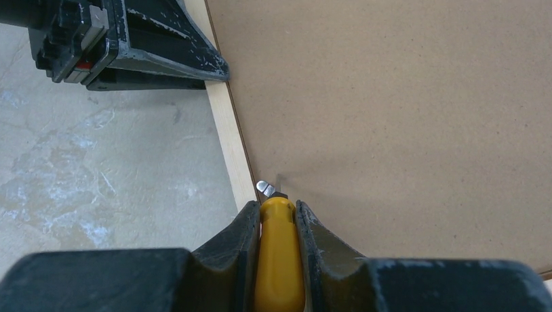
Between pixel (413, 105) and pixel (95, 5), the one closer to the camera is pixel (95, 5).
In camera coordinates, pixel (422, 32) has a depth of 21.5 cm.
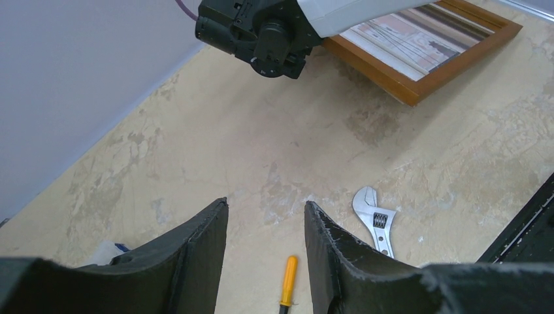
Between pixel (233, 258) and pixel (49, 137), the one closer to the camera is pixel (233, 258).
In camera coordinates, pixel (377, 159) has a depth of 48.4 cm.
